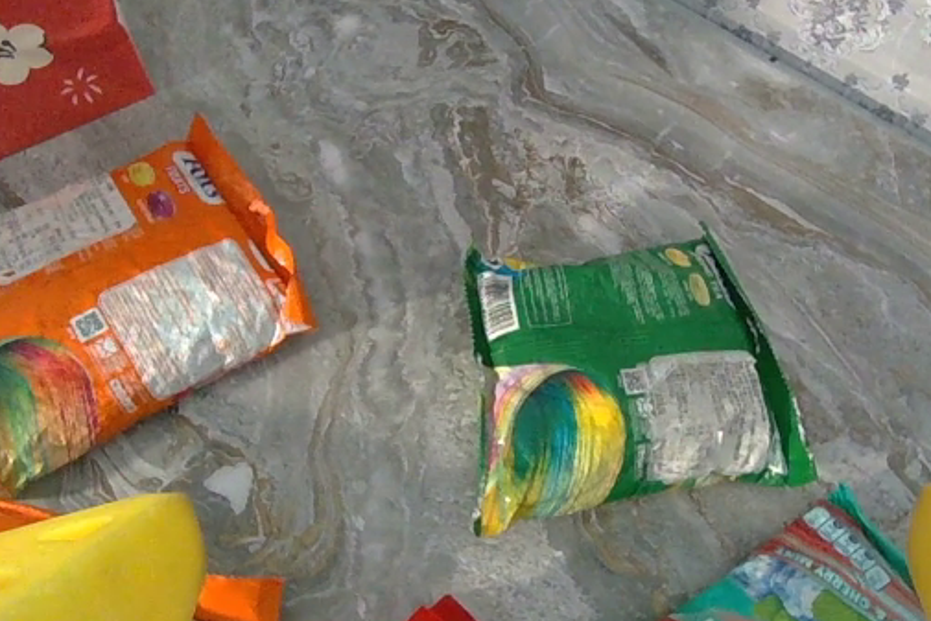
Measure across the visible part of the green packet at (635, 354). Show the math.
True span ≈ 11.3 cm
Endpoints: (629, 252), (645, 495)
Span in the image = √((645 − 629)² + (495 − 252)²) = 244 px
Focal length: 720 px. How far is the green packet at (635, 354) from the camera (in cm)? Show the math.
Depth = focal length × true span / span in the image = 720 × 11.3 / 244 = 33.3 cm
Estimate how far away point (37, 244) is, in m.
0.319
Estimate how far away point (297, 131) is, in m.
0.413
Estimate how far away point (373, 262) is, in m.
0.375
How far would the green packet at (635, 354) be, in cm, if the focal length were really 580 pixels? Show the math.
Depth = focal length × true span / span in the image = 580 × 11.3 / 244 = 26.9 cm
